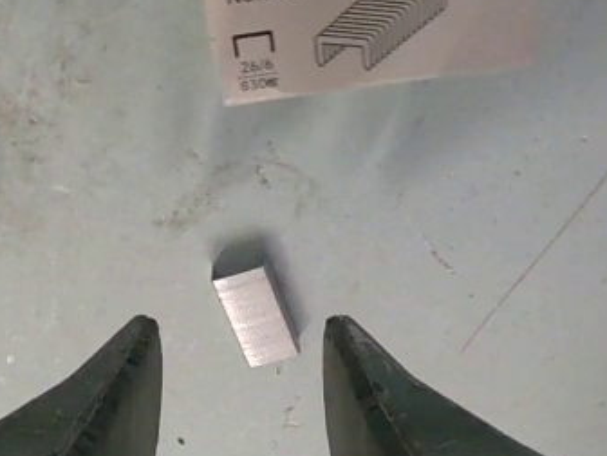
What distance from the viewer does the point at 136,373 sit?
113 millimetres

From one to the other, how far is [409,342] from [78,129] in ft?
0.294

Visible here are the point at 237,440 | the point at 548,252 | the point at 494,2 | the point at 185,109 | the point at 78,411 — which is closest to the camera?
the point at 78,411

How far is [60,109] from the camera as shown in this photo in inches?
6.01

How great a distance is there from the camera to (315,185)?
16.4 cm

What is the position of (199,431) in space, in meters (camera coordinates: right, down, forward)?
(-0.027, 0.052, 0.197)

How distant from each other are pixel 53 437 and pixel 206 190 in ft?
0.277

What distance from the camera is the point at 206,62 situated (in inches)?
5.90

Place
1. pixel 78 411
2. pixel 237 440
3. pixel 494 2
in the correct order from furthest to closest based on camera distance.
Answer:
1. pixel 237 440
2. pixel 494 2
3. pixel 78 411

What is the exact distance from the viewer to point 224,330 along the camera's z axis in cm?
18.1

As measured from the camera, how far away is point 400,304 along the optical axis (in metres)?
0.180

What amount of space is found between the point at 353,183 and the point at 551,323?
0.060 metres

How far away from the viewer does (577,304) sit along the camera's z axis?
18.2cm

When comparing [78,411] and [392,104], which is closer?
[78,411]

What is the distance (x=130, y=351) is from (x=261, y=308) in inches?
2.37

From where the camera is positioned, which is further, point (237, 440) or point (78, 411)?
point (237, 440)

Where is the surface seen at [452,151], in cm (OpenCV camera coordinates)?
(3.0, -1.6, 16.2)

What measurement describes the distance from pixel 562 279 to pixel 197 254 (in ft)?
0.268

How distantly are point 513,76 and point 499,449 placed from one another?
91 mm

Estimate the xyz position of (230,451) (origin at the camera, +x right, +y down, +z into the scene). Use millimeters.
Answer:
(-19, 58, 200)

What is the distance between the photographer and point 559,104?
6.21 inches

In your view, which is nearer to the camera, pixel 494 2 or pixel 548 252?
pixel 494 2

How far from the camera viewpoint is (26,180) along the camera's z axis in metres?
0.160
